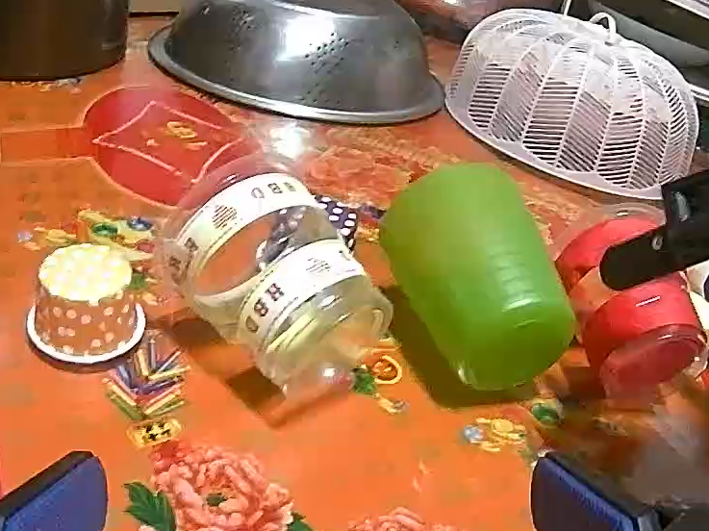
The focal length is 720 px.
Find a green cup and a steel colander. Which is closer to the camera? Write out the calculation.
Green cup: at (469, 259), depth: about 29.0 cm
Steel colander: at (282, 41), depth: about 51.7 cm
Compare the depths: 29.0 < 51.7
Closer to the camera: green cup
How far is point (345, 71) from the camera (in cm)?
52.8
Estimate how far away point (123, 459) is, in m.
0.245
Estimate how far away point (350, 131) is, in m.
0.515
